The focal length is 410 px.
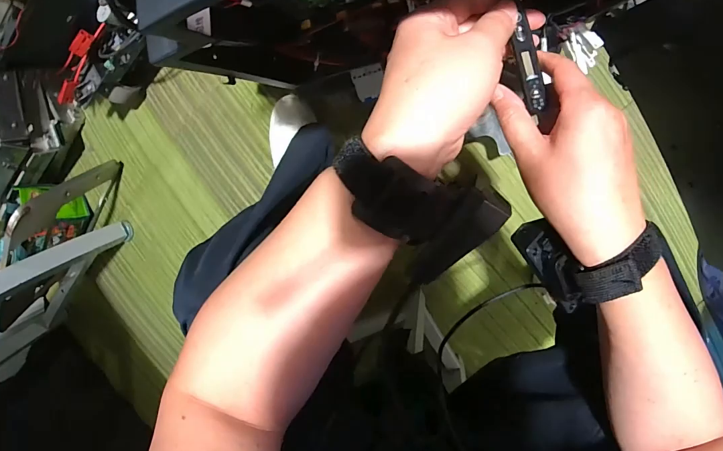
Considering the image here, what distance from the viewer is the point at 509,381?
38.7cm

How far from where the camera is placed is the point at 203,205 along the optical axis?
83.4 centimetres

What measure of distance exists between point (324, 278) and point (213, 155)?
2.234ft

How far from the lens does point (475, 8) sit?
0.737ft

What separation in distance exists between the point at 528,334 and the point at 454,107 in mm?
700

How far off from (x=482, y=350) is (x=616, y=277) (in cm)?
67.1

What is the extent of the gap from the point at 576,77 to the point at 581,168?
0.197 feet

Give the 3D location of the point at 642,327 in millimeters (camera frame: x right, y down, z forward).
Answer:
(163, 64, 199)

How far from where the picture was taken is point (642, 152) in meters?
0.373

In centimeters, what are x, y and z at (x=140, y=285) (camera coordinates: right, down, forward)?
(-56.2, 14.9, 92.3)

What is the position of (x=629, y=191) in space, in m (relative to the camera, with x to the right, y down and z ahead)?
(0.152, -0.019, 0.199)

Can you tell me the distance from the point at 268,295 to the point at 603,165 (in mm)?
193

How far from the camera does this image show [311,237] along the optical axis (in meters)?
0.205

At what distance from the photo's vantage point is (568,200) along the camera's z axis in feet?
0.671

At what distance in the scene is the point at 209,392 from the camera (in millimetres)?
220

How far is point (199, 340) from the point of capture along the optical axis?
0.224 metres

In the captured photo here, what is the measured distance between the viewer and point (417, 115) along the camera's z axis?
190 millimetres
